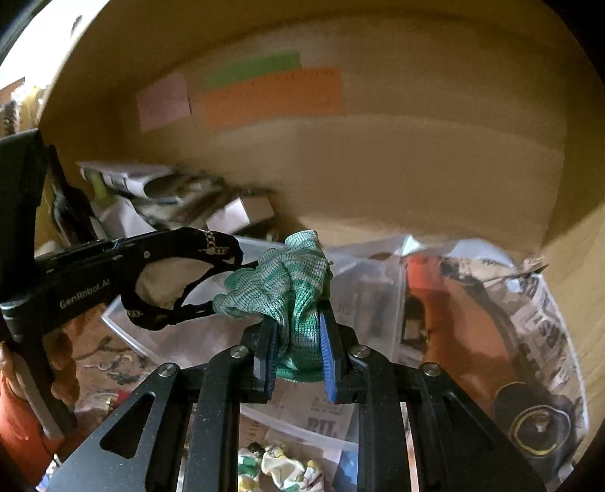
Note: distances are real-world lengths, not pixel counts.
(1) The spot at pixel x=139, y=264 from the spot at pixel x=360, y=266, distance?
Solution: 25.6 cm
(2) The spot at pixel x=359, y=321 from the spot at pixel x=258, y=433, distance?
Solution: 15.5 cm
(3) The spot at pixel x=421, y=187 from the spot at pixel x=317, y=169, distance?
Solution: 13.6 cm
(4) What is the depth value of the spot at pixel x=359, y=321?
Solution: 24.1 cm
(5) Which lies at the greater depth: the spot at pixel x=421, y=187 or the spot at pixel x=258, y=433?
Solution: The spot at pixel x=421, y=187
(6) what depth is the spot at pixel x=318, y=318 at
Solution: 10.5 cm
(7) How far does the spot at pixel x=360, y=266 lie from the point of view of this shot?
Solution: 30.3 cm
